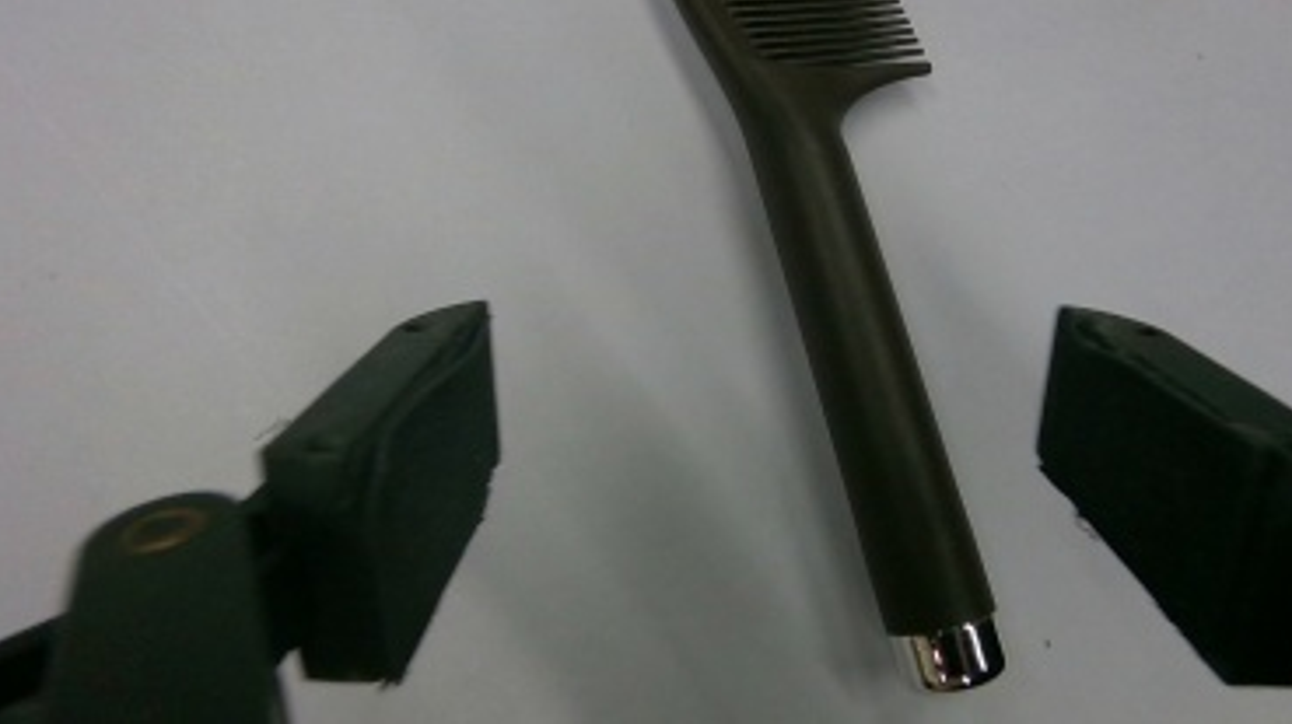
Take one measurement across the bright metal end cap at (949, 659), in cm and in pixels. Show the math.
Actual span ≈ 1.5 cm
Opposite edges: (910, 668), (999, 649)
Span in pixels = sqrt((999 - 910)^2 + (668 - 649)^2) = 91 px
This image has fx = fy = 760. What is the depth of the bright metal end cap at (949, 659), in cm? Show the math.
Distance from the camera = focal length * actual span / span in pixels = 760 * 1.5 / 91 = 12.5 cm
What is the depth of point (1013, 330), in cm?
15.8
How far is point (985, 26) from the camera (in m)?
0.17
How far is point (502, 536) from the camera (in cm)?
13.2
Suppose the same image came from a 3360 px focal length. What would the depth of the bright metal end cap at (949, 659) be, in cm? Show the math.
Distance from the camera = focal length * actual span / span in pixels = 3360 * 1.5 / 91 = 55.4 cm
